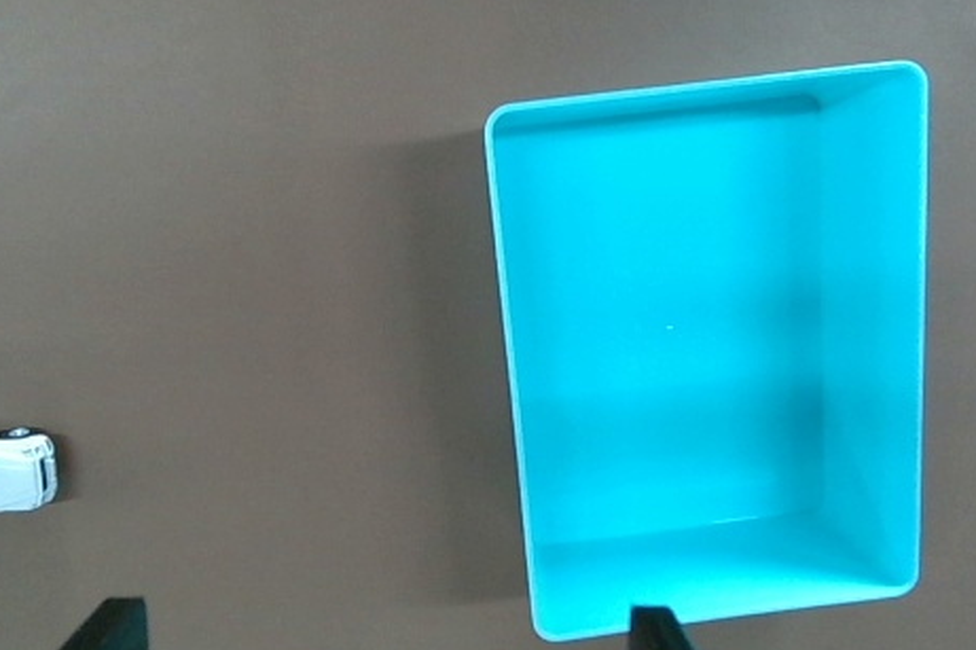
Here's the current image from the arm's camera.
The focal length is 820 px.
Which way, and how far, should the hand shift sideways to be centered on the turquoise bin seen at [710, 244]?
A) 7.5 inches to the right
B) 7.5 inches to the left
A
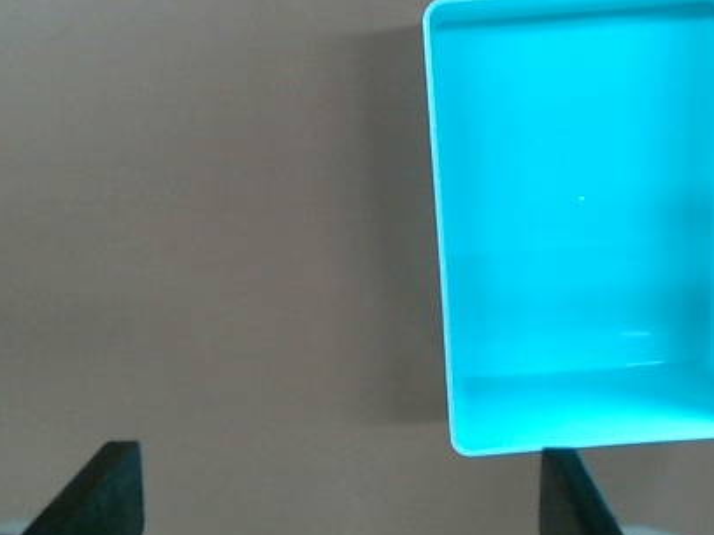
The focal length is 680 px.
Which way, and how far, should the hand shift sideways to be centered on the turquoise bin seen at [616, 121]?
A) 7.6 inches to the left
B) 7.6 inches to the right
B
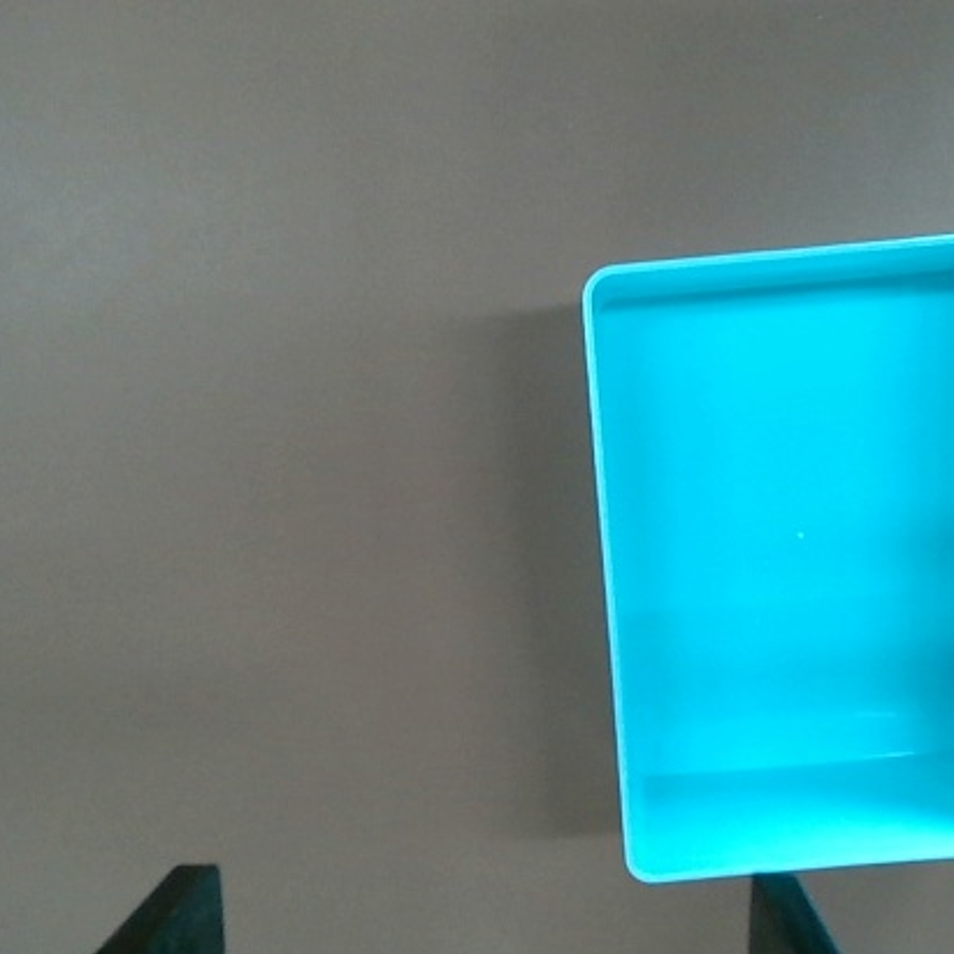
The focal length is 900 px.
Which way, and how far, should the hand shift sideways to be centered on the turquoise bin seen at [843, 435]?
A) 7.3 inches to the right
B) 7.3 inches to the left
A
